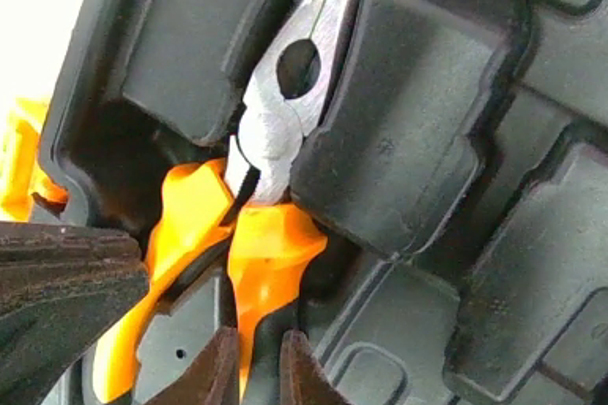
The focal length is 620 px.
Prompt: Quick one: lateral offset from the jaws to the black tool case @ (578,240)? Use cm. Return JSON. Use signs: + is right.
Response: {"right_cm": 5.9}

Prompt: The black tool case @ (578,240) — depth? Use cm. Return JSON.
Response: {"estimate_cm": 11.1}

